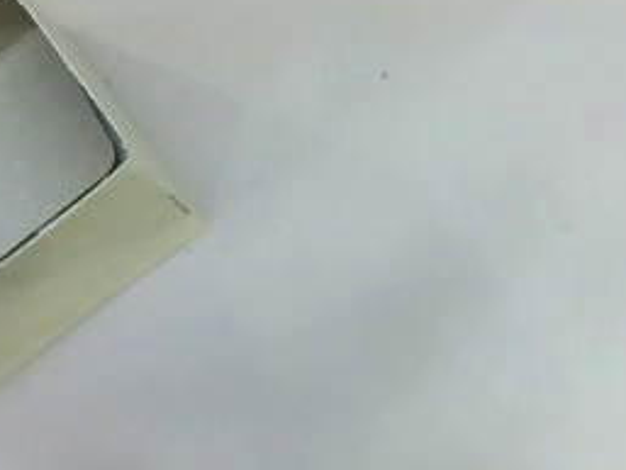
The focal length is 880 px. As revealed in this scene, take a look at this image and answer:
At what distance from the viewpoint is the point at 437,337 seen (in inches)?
9.43

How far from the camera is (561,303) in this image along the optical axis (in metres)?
0.239

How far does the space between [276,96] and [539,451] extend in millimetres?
125

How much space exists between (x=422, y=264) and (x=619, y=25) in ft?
0.314

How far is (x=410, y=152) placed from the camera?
249 mm

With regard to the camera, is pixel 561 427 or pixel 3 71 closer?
pixel 561 427

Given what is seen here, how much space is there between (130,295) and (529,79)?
131 mm

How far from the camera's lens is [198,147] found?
0.252 m

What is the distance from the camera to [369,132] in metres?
0.250

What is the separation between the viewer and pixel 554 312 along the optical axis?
23.9 centimetres

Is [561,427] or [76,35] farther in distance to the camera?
[76,35]

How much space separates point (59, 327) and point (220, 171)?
0.207 ft

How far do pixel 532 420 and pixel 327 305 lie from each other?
0.065 m

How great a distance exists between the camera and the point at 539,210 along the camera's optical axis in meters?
0.244

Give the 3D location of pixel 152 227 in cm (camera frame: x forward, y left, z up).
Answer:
(21.4, 3.9, 0.2)

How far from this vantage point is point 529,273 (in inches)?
9.50

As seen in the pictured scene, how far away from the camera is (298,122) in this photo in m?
0.252

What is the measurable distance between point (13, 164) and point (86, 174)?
0.93 inches

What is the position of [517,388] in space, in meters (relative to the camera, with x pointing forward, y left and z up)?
(0.236, -0.057, -0.041)

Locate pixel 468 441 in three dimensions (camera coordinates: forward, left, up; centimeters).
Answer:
(23.4, -4.3, -5.6)
